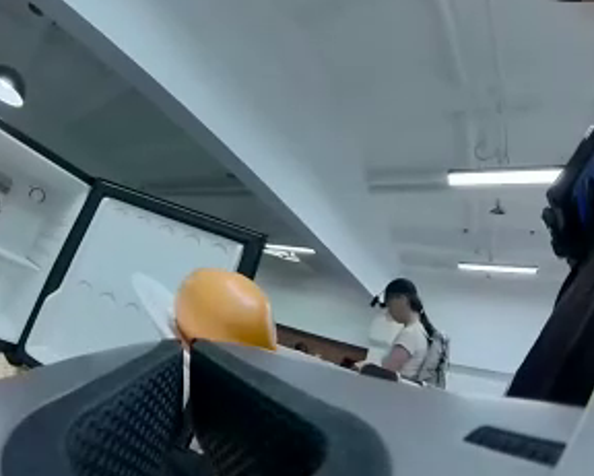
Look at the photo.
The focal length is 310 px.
the spot at pixel [11, 254] distance to camera	0.53 m
the food located at [227, 310] to the spot at pixel [159, 390] depth separation	0.15 m
camera range to the spot at pixel [454, 172]	2.98 m
closest to lens, the spot at pixel [430, 246] or the spot at pixel [413, 190]	The spot at pixel [413, 190]
depth of the spot at pixel [85, 361]	0.08 m
